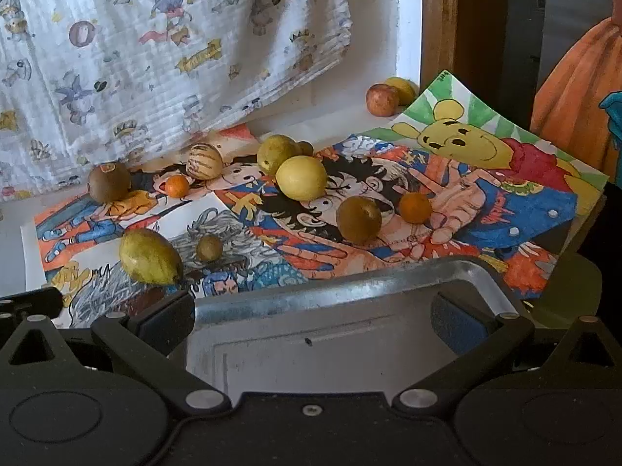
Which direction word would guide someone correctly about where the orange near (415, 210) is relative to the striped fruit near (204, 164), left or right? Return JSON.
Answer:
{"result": "right"}
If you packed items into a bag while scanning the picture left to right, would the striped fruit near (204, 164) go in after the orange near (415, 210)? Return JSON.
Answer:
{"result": "no"}
